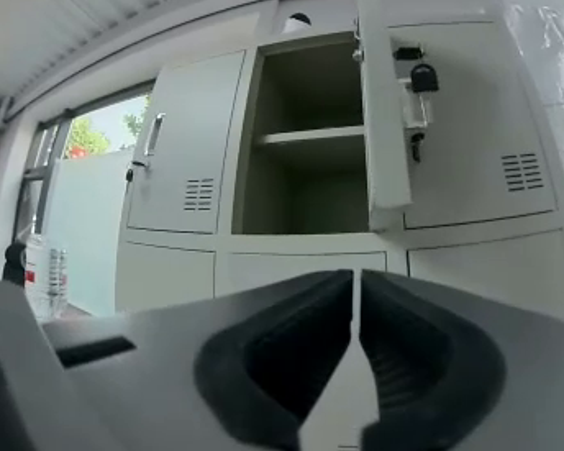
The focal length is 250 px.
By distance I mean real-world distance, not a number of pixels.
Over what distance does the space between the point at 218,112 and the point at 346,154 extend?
0.30 m

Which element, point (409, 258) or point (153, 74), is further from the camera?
point (153, 74)

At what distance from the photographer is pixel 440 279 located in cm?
31.5

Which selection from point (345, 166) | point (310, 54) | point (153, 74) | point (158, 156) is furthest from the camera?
point (153, 74)

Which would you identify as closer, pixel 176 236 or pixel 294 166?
pixel 176 236

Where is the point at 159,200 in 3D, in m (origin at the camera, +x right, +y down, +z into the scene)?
(-0.263, -0.042, 0.540)

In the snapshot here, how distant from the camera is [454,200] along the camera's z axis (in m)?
0.32

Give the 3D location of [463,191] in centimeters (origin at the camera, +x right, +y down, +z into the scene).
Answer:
(27.2, -3.9, 31.1)

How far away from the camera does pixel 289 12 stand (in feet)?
3.42

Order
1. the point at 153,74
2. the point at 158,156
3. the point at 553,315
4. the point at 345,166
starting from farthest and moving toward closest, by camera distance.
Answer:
the point at 153,74 → the point at 345,166 → the point at 158,156 → the point at 553,315

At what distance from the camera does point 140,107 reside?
6.419 ft

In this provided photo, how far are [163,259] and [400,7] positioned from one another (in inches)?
55.14

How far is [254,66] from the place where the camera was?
0.49m

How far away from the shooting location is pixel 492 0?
0.60 m

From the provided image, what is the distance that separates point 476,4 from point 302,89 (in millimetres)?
1118

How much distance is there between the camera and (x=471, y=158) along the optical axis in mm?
306

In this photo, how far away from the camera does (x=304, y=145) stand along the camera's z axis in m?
0.51

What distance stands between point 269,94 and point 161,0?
168.2cm

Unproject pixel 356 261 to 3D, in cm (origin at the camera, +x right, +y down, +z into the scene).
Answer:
(10.8, 5.7, 37.0)

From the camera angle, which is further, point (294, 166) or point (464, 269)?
point (294, 166)

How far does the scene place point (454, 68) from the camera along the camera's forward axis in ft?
1.03

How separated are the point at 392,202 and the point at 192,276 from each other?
43.7cm

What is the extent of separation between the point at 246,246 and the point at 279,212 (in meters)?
0.22
